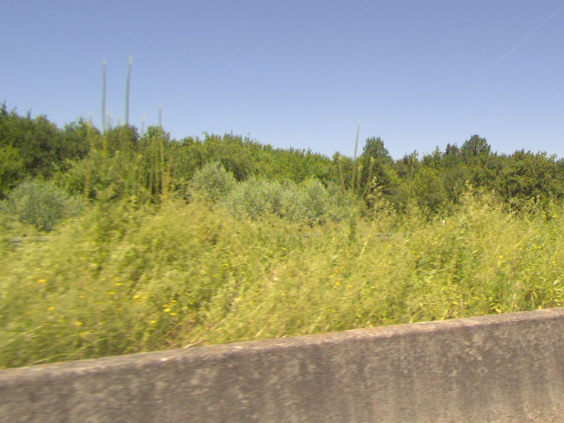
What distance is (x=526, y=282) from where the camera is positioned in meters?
3.73

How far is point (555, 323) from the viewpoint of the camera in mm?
3094

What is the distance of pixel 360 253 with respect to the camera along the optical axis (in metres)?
4.07

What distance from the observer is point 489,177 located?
52.6 metres

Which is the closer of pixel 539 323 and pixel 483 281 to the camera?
pixel 539 323

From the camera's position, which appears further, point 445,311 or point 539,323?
point 445,311

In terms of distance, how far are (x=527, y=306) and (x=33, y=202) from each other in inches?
250

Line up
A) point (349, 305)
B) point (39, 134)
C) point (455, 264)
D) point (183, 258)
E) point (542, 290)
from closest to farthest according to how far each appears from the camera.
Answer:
point (349, 305) → point (183, 258) → point (542, 290) → point (455, 264) → point (39, 134)

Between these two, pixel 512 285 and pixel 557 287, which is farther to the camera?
pixel 512 285

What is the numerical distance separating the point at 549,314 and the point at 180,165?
41.2m

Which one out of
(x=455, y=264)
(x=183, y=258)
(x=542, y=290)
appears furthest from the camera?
(x=455, y=264)

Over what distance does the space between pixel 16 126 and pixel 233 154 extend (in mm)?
24526

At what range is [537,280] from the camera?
12.2ft

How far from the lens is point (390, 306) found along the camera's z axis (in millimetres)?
3049

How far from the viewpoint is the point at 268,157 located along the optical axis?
53.6 m

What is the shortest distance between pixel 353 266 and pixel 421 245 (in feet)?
3.65

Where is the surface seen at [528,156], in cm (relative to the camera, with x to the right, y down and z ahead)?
(2650, -568, 5659)

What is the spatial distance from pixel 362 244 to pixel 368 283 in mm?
1252

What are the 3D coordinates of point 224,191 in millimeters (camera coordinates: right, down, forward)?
(-2742, -945, 28625)

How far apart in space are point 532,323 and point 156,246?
2269mm

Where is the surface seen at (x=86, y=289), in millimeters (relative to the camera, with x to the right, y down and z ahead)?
(-932, 363, 2938)

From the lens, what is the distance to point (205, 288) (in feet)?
9.56

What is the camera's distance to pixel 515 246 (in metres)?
4.28
